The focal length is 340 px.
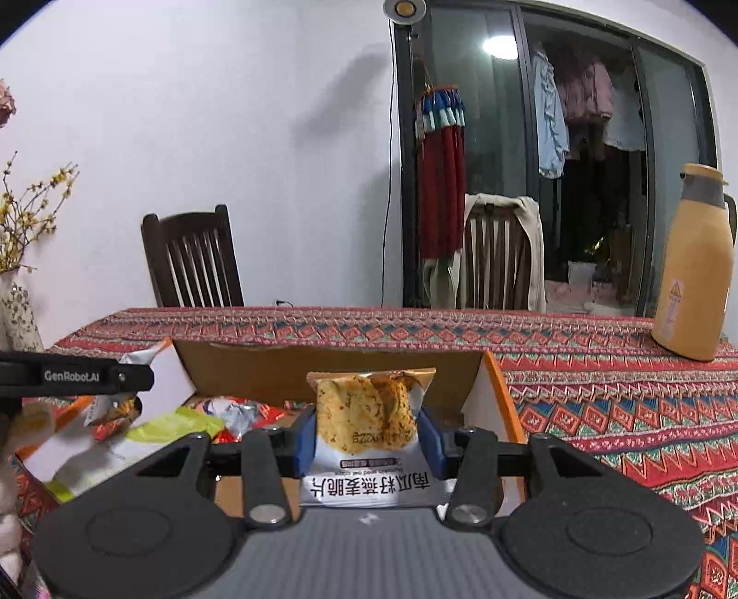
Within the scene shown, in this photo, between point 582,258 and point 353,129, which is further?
point 582,258

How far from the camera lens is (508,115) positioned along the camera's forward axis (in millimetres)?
1583

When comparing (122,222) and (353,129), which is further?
(353,129)

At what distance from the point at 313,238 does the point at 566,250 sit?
266.3 centimetres

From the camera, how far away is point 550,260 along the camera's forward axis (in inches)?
121.93

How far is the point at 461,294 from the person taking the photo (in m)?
1.53

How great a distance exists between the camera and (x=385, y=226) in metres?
1.82

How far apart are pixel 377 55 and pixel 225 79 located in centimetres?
95.6

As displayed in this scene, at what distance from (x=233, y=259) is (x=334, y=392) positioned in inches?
45.87

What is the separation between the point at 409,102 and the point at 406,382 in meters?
1.85

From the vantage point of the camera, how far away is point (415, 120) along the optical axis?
1.36 meters

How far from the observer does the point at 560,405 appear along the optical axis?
316 millimetres

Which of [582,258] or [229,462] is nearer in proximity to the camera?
[229,462]

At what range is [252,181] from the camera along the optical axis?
133.5 centimetres

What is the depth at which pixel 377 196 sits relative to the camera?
5.780 feet

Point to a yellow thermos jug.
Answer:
(697, 272)

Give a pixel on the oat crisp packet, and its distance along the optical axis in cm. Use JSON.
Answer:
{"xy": [366, 415], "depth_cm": 13.3}

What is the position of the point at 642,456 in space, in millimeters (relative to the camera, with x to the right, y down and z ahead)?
(245, 112, 222)

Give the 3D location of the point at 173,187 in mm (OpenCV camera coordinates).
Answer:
(-605, -447, 860)
